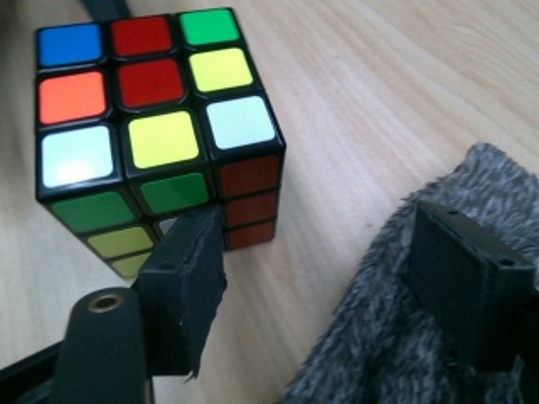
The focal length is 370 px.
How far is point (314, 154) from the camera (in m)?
0.156
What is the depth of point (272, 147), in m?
0.080
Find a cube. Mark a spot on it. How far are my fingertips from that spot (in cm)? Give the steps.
Where the fingertips would meet: pixel (314, 229), depth ≈ 11.2 cm
Cube: pixel (160, 143), depth ≈ 7.5 cm
Forward = object depth - fingertip depth = 7.5 - 11.2 = -3.7 cm
Right of the fingertips ≈ -3.4 cm
Down from the fingertips ≈ -2.0 cm
Total distance = sqrt(forward^2 + right^2 + down^2) = sqrt((-3.7)^2 + (-3.4)^2 + (-2.0)^2) = 5.4 cm
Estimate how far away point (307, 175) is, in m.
0.150
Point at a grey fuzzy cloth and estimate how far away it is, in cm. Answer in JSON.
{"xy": [379, 361], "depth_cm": 10.0}
